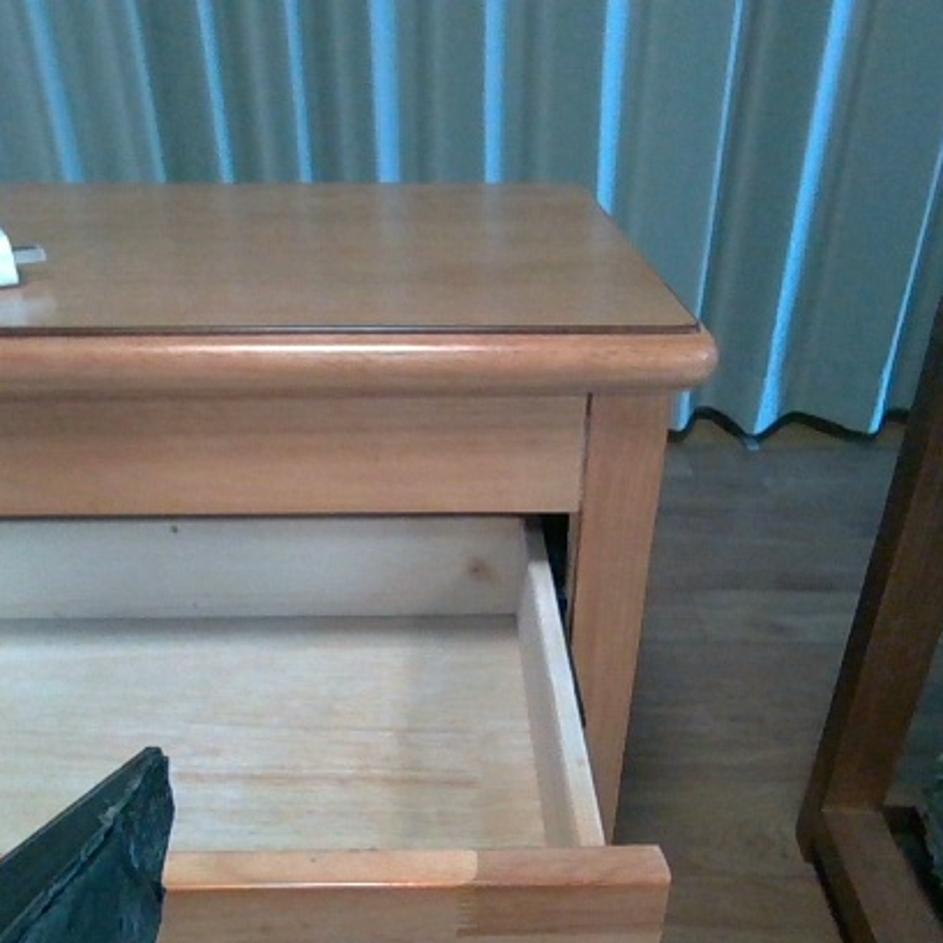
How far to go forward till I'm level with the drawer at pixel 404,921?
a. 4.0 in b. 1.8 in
a

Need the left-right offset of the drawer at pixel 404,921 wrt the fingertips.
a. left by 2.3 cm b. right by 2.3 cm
a

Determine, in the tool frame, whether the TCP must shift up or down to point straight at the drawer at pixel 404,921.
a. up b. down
b

